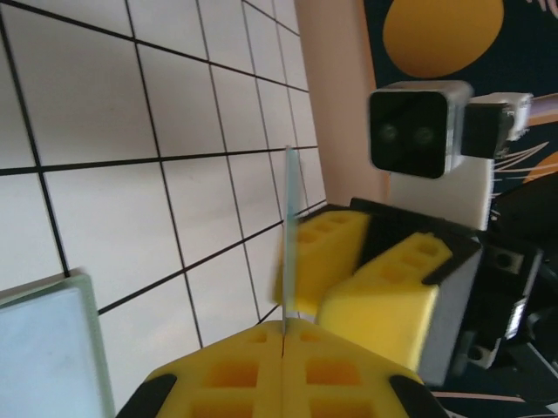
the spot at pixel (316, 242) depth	14.2 centimeters
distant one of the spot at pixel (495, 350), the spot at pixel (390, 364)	The spot at pixel (495, 350)
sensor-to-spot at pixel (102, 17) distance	25.9 centimeters
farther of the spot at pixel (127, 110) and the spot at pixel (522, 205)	The spot at pixel (127, 110)
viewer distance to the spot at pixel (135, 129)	27.6 centimeters
